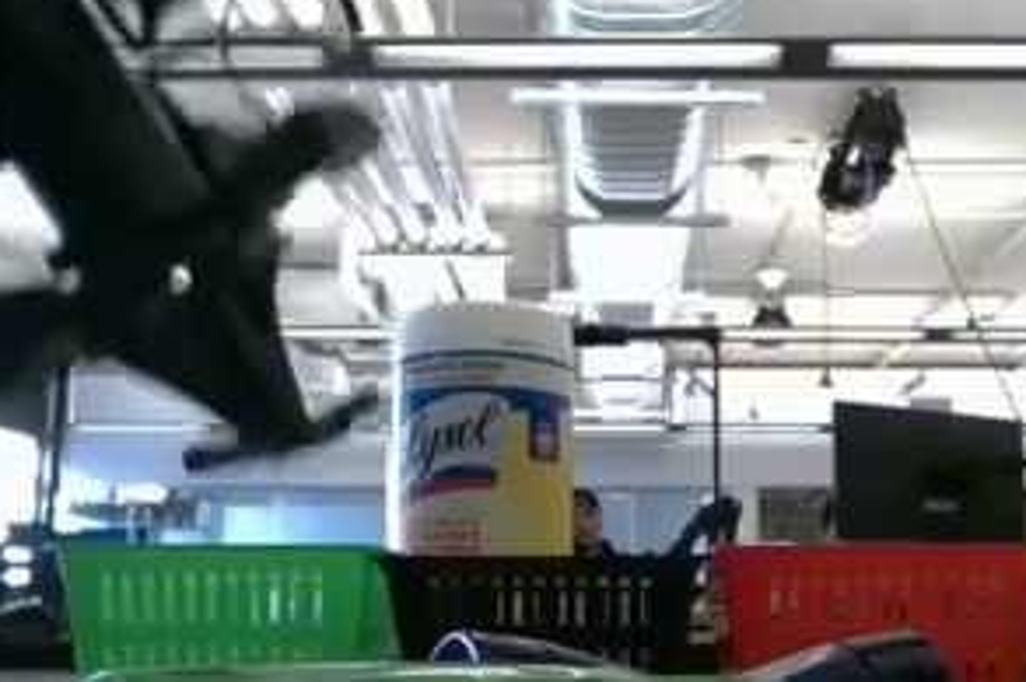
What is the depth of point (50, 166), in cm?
38.8
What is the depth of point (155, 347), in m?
0.410
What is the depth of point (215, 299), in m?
0.399
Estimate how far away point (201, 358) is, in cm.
42.4
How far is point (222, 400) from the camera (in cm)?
42.4
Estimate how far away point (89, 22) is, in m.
0.396
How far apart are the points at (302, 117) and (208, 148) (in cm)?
8.0
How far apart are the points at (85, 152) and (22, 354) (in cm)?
8.0
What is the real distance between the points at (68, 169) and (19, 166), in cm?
2.0
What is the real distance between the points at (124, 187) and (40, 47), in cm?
5.1
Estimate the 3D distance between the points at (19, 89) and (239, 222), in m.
0.080
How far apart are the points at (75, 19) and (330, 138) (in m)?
0.105
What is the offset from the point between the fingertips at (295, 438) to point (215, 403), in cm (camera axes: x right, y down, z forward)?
-2.5, -1.2, -1.8
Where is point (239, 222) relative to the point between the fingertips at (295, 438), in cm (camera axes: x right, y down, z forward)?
-1.0, -7.5, -3.7
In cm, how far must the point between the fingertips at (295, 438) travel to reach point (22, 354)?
10.0
